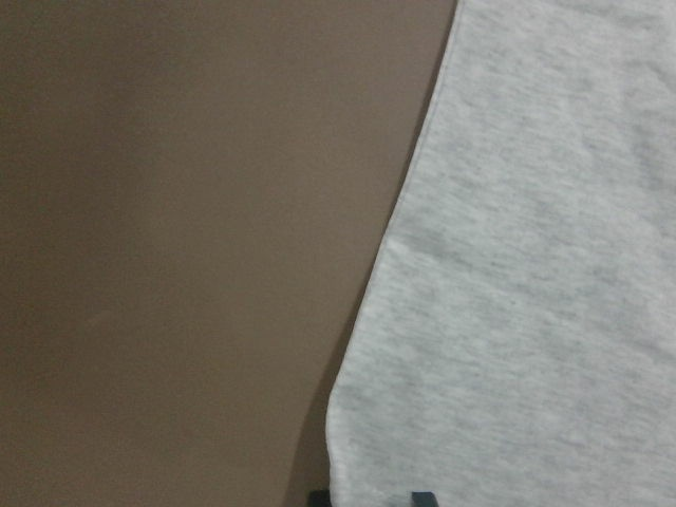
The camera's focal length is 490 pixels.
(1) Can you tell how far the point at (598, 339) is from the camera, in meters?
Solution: The point at (598, 339) appears at a camera distance of 0.168m.
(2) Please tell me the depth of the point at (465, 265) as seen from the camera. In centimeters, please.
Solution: The z-distance from the camera to the point at (465, 265) is 16.5cm.
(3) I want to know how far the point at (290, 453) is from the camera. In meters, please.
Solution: The point at (290, 453) is at a depth of 0.155m.
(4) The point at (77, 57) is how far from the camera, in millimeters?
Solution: From the viewpoint of this photo, the point at (77, 57) is 156mm away.
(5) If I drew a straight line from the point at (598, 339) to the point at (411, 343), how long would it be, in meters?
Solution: A straight line from the point at (598, 339) to the point at (411, 343) would be 0.066m long.
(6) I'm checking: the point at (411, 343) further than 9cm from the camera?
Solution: Yes.
